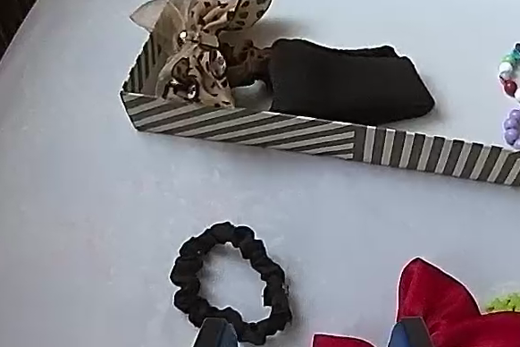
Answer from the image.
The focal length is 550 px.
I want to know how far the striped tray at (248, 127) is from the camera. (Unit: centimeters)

32 centimeters.

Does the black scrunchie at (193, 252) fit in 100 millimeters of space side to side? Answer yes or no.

Yes.

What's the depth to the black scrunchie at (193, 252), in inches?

11 inches.

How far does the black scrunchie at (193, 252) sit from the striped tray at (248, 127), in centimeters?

8 centimeters.

